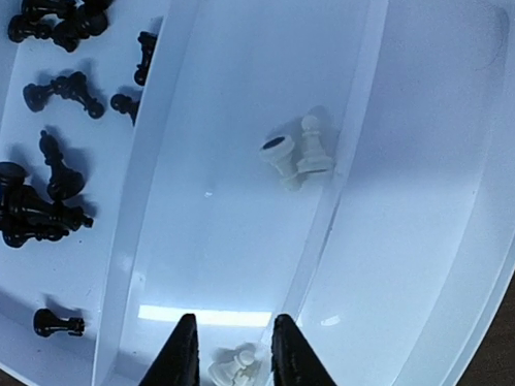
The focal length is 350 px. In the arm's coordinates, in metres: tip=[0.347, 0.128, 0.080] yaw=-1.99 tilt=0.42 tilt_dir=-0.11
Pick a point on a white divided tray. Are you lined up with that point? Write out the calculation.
White divided tray: pixel (356, 14)
Spot straight below the gripper: (255, 257)
Gap right in the image ≈ 0.049 m
Gap up in the image ≈ 0.113 m
Image right, in the arm's axes = (cos(yaw), sin(yaw)) = (cos(-1.99), sin(-1.99)) = (-0.407, -0.913)
Image up, in the arm's axes = (-sin(yaw), cos(yaw)) = (0.913, -0.407)
Move = gap right × image right + gap up × image up = 0.049 × (-0.407, -0.913) + 0.113 × (0.913, -0.407) = (0.083, -0.091) m
Target = tip + move = (0.347, 0.128) + (0.083, -0.091) = (0.430, 0.037) m
Distance to move = √(0.083² + (-0.091)²) = 0.123 m
Lined up (within 0.02 m)? 0.123 ≥ 0.02, so no
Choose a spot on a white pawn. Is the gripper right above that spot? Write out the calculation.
White pawn: pixel (315, 161)
Spot straight below the gripper: (255, 257)
Gap right in the image ≈ 0.027 m
Gap up in the image ≈ 0.046 m
Image right, in the arm's axes = (cos(yaw), sin(yaw)) = (cos(-1.99), sin(-1.99)) = (-0.407, -0.913)
Image up, in the arm's axes = (-sin(yaw), cos(yaw)) = (0.913, -0.407)
Move = gap right × image right + gap up × image up = 0.027 × (-0.407, -0.913) + 0.046 × (0.913, -0.407) = (0.031, -0.043) m
Target = tip + move = (0.347, 0.128) + (0.031, -0.043) = (0.378, 0.085) m
Distance to move = √(0.031² + (-0.043)²) = 0.053 m
Lined up (within 0.02 m)? 0.053 ≥ 0.02, so no
